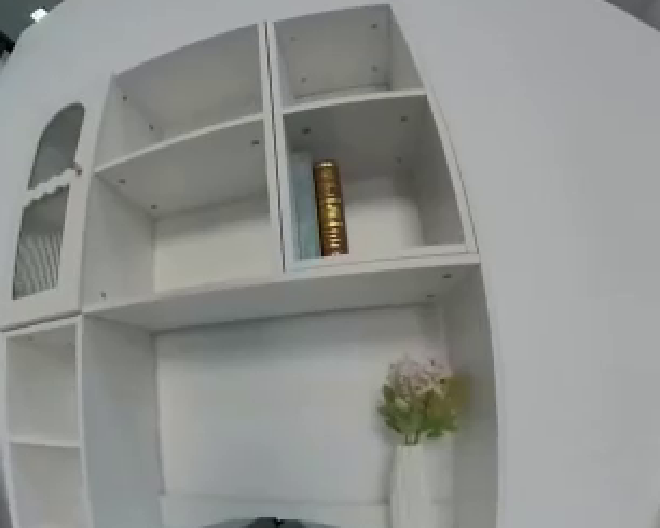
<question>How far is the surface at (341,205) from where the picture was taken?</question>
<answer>62.3 cm</answer>
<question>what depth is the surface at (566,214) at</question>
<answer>74.5 cm</answer>
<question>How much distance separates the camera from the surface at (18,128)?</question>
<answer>113.6 cm</answer>
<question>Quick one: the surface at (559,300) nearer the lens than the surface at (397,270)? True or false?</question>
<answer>False</answer>
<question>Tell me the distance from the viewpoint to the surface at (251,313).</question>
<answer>67.4 cm</answer>
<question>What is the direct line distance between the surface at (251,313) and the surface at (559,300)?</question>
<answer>68.6 cm</answer>
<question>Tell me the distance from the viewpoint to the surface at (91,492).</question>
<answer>39.8 cm</answer>
